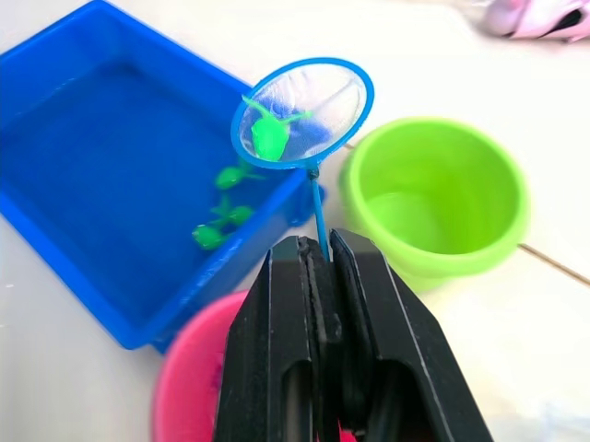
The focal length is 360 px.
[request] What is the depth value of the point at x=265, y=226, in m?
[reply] 0.238
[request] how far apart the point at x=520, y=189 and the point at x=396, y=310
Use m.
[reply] 0.201
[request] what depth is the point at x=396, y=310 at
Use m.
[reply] 0.061
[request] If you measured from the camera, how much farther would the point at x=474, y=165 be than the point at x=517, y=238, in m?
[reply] 0.040
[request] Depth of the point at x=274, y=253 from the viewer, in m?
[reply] 0.076
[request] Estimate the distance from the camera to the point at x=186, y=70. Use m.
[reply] 0.326
